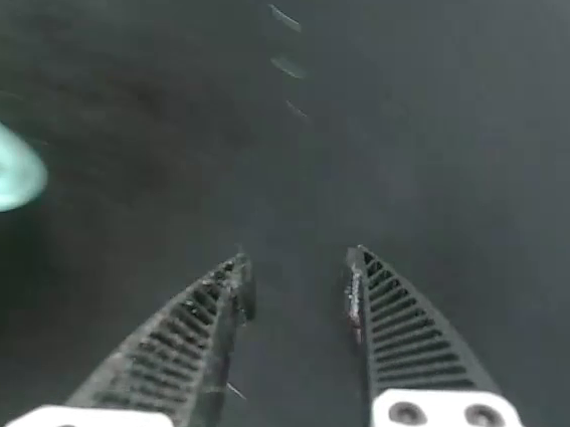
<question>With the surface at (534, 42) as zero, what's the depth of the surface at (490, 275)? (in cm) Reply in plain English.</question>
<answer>Estimated -5.1 centimetres.</answer>
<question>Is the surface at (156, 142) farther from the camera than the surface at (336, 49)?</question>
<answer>nope</answer>
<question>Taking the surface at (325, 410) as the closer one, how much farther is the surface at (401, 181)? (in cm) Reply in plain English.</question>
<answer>3.9 centimetres more distance.</answer>
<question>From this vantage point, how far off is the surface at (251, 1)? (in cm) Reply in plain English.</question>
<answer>About 27.1 centimetres from the camera.</answer>
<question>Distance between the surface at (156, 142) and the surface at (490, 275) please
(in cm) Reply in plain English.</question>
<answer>Just about 20.5 centimetres.</answer>
